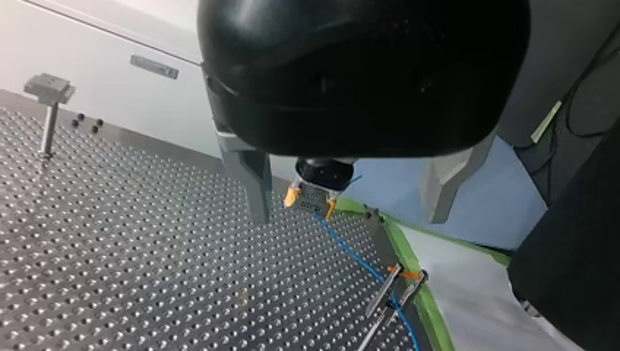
Q: The spot at pixel (591, 46) is how far from the camera?
A: approx. 116.9 cm
Q: Camera-wise, the spot at pixel (525, 199) or the spot at pixel (144, 278), which is closer?
A: the spot at pixel (144, 278)
Q: What's the distance to the spot at pixel (590, 335) from the camera position?
A: approx. 78.5 cm
Q: Depth to the spot at pixel (265, 331), please.
A: approx. 49.0 cm
Q: Please determine how far apart the spot at pixel (136, 199) and the spot at pixel (541, 76) are.
A: approx. 111.8 cm
Q: Please tell me the depth of the spot at pixel (541, 76) as seen from the camera.
A: approx. 123.0 cm
Q: At what distance from the camera does the spot at pixel (136, 199) appear?
A: approx. 60.0 cm
Q: How much distance lies between the spot at pixel (265, 331) and the spot at pixel (525, 199), point to point?
A: approx. 90.2 cm
